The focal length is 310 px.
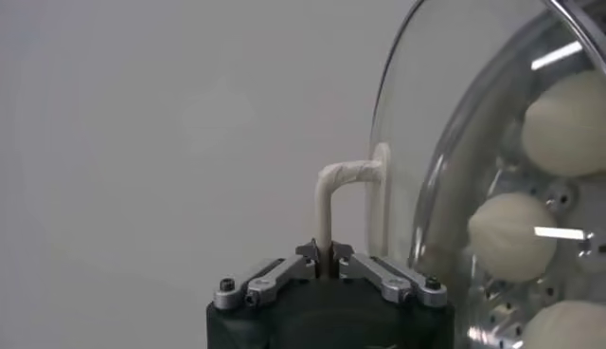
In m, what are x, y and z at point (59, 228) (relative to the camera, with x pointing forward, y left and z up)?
(0.460, 0.366, -0.078)

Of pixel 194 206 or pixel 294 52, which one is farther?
pixel 294 52

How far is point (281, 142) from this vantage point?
1.834 feet

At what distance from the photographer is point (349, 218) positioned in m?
0.554

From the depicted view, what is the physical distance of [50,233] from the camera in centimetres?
45.6

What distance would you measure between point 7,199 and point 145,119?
0.223m

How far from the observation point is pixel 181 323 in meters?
0.479

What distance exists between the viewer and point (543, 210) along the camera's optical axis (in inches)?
9.75

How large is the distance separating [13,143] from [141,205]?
206 millimetres

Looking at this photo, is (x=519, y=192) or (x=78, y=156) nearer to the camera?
(x=519, y=192)

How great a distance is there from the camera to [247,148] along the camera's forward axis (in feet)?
1.793

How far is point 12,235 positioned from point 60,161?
4.76 inches

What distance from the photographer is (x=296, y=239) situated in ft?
1.740

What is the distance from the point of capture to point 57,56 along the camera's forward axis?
0.503 m

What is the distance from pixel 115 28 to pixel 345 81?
0.414 meters

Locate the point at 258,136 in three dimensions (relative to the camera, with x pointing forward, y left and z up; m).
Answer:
(0.554, 0.082, 0.070)

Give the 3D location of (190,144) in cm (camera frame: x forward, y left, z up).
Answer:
(52.1, 19.1, 5.2)

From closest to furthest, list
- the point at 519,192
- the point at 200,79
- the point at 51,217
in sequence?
the point at 519,192, the point at 51,217, the point at 200,79

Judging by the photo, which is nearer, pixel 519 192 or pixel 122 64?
pixel 519 192

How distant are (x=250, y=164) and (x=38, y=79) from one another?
0.360 m

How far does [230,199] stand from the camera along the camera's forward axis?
52.3cm

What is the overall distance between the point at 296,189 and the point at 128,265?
0.290 meters

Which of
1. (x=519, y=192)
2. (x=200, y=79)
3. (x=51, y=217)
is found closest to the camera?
(x=519, y=192)
